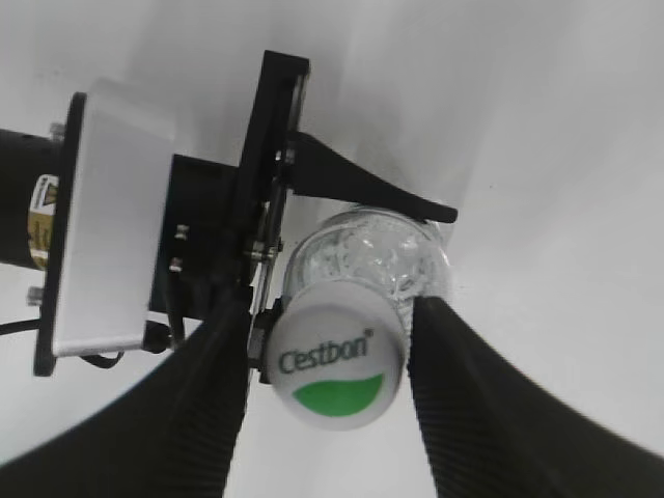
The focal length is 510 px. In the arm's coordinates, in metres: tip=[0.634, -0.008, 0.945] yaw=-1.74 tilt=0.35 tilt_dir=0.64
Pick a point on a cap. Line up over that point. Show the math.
Cap: pixel (334, 358)
Spot straight below the gripper: (329, 336)
Offset right in the picture: about 0.004 m
Offset up in the picture: about 0.001 m
Picture right, in the arm's axes = (cos(yaw), sin(yaw)) = (cos(-1.74), sin(-1.74)) = (-0.168, -0.986)
Picture up, in the arm's axes = (-sin(yaw), cos(yaw)) = (0.986, -0.168)
Move = offset right * picture right + offset up * picture up = 0.004 * (-0.168, -0.986) + 0.001 * (0.986, -0.168) = (0.000, -0.004) m
Target = tip + move = (0.634, -0.008) + (0.000, -0.004) = (0.634, -0.012) m
Distance to move = sqrt(0.000^2 + (-0.004)^2) = 0.004 m
Lined up to begin with (within 0.02 m)? 0.004 < 0.02, so yes
